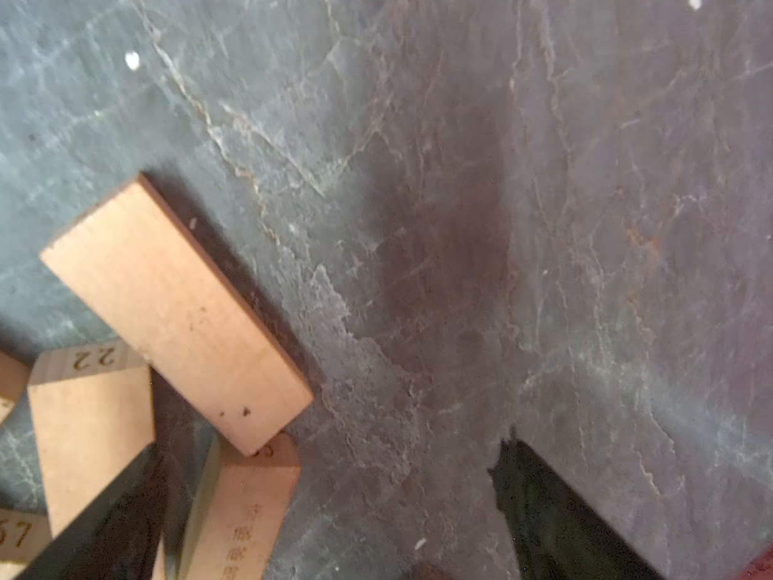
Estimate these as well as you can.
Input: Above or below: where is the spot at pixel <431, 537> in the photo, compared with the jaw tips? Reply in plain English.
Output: The spot at pixel <431, 537> appears below the jaw tips in the photo.
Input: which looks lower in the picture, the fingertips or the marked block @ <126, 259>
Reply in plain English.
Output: In the picture, the fingertips appear lower than the marked block @ <126, 259>.
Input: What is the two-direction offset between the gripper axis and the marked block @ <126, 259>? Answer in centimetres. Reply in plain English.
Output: The in-plane displacement from the gripper axis to the marked block @ <126, 259> amounts to 4.6 cm to the left and 4.1 cm up.
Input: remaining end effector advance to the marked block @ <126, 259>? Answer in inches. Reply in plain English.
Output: The approach depth from the fingertips to the marked block @ <126, 259> is about 0.7 in.
